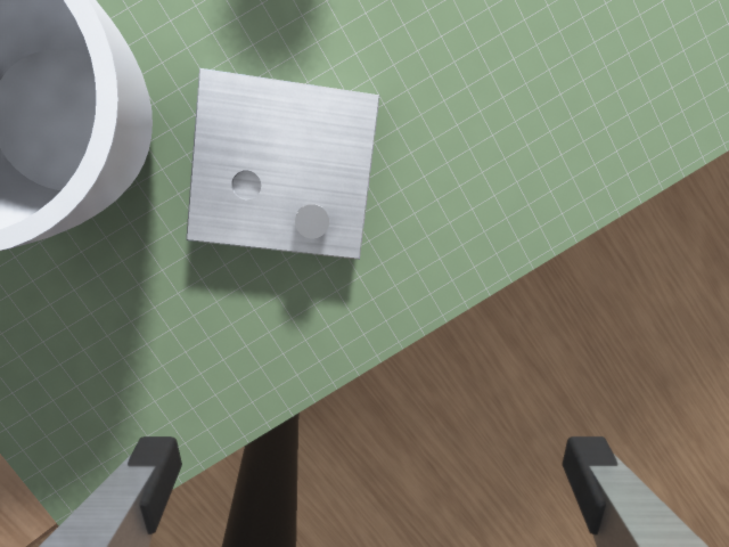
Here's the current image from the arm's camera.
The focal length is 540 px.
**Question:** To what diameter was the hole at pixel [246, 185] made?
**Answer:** 0.011 metres

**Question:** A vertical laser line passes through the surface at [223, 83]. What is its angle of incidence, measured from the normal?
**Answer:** 0°

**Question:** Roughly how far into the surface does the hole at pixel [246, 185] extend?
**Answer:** 0.004 metres

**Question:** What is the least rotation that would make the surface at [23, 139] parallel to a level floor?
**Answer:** 0°

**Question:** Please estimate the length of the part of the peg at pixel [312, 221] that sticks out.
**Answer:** 0.012 metres

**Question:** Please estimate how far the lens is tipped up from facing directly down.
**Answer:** 11°

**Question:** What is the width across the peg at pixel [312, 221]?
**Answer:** 0.012 metres

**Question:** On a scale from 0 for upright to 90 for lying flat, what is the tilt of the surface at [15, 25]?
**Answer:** 14°

